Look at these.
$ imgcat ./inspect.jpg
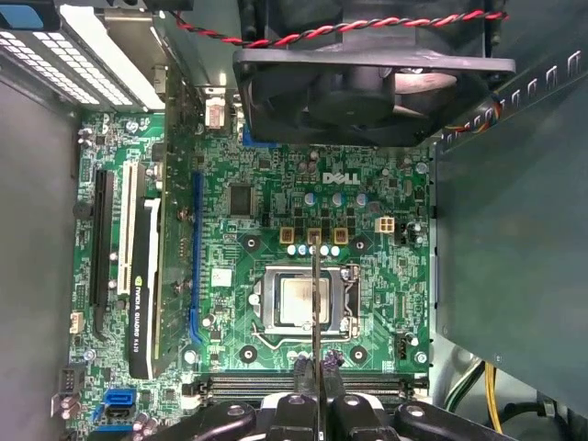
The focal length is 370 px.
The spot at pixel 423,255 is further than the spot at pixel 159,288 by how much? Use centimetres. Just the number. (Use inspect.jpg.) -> 8.0
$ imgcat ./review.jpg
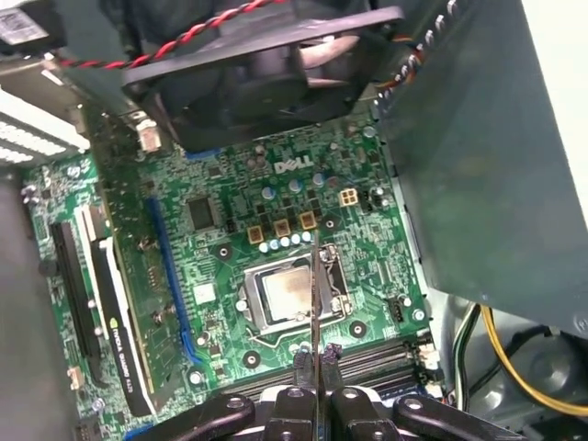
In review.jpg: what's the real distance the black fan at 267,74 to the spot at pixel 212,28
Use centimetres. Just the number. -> 3.4
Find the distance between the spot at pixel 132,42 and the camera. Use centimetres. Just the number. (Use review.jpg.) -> 11.3
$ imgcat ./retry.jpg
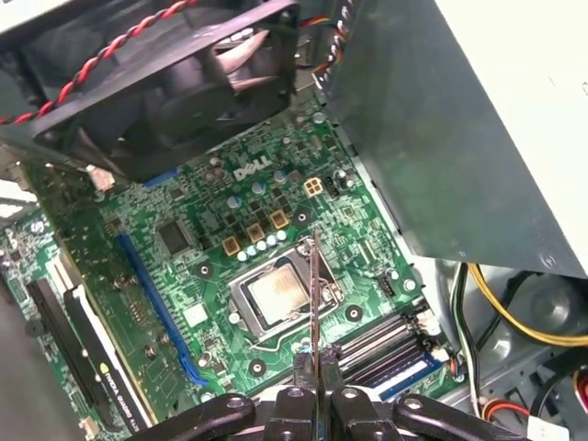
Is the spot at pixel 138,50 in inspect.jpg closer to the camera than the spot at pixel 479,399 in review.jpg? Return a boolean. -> True
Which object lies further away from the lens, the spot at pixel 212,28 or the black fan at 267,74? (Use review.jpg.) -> black fan at 267,74
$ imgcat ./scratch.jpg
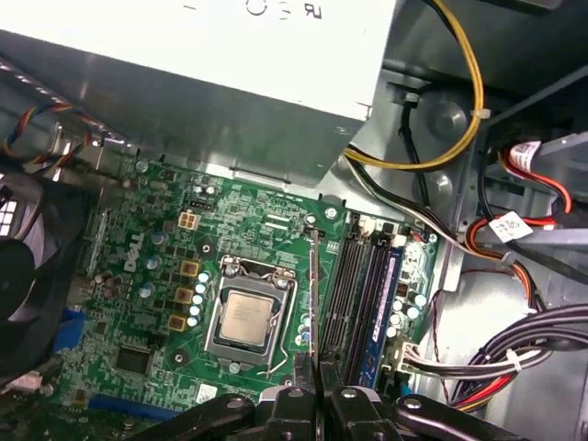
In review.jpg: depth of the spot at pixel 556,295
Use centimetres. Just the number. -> 13.6
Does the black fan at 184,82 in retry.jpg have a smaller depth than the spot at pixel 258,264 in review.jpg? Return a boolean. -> True
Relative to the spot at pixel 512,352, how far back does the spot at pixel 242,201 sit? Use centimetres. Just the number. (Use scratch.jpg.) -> 5.2
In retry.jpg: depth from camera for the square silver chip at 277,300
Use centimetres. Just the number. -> 24.3
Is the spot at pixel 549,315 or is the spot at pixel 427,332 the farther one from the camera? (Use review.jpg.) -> spot at pixel 427,332
